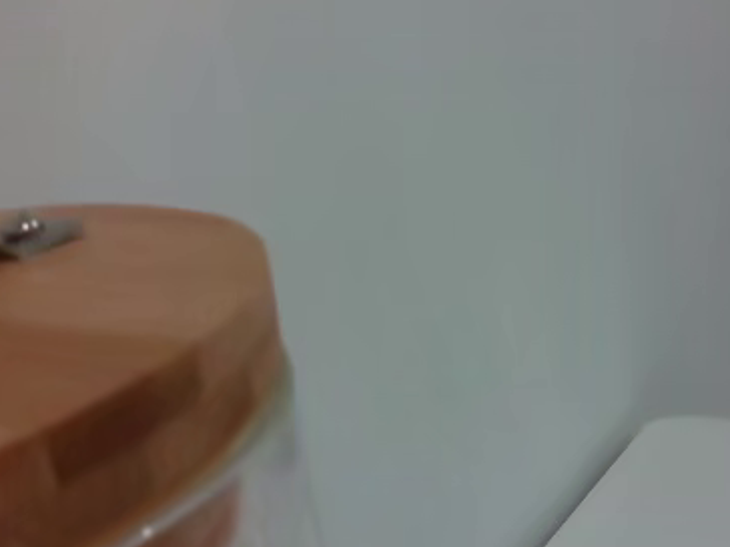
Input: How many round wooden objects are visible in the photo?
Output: There is one round wooden object visible.
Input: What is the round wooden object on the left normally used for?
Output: Covering a container.
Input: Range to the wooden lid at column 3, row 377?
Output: 5.4 inches
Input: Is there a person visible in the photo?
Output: No, there is no person visible in the photo.
